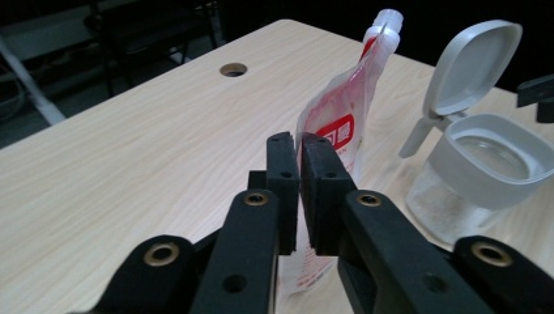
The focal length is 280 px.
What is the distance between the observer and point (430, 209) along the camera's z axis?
10.84 inches

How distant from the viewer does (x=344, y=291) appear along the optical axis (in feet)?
0.818

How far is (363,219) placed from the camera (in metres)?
0.067

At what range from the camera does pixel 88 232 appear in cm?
28.4

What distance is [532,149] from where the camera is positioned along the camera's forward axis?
240 mm

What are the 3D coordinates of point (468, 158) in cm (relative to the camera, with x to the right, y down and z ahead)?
(15.0, 0.1, 22.0)

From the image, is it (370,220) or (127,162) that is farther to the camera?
(127,162)

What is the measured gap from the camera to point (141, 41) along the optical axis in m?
1.050

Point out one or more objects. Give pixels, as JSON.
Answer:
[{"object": "pouch", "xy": [340, 118]}]

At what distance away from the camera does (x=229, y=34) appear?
146.4 centimetres

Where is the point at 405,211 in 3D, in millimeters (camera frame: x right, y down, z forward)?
(140, 59, 307)

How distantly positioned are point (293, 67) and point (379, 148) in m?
0.231

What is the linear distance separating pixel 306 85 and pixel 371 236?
1.420 feet

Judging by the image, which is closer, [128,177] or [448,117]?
[448,117]

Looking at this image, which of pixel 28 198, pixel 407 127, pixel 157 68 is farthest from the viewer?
pixel 157 68

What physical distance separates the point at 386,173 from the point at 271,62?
11.88 inches

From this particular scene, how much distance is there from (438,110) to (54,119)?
1593 mm

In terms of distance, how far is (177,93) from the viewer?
17.74 inches
